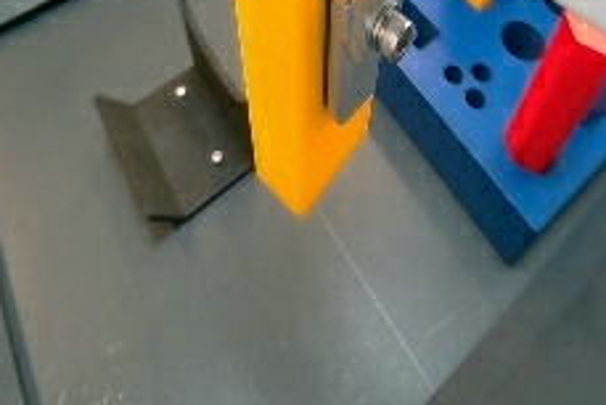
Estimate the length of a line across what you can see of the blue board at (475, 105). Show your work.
True span ≈ 17.8 cm
Opposite edges: (427, 158), (557, 16)
Span in pixels = sqrt((557 - 427)^2 + (158 - 16)^2) = 193 px
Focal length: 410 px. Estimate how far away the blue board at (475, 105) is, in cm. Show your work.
Depth = focal length * true span / span in pixels = 410 * 17.8 / 193 = 37.8 cm
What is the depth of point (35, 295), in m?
0.339
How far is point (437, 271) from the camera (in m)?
0.350
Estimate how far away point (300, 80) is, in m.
0.137
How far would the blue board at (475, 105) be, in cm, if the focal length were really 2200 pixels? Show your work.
Depth = focal length * true span / span in pixels = 2200 * 17.8 / 193 = 202.9 cm
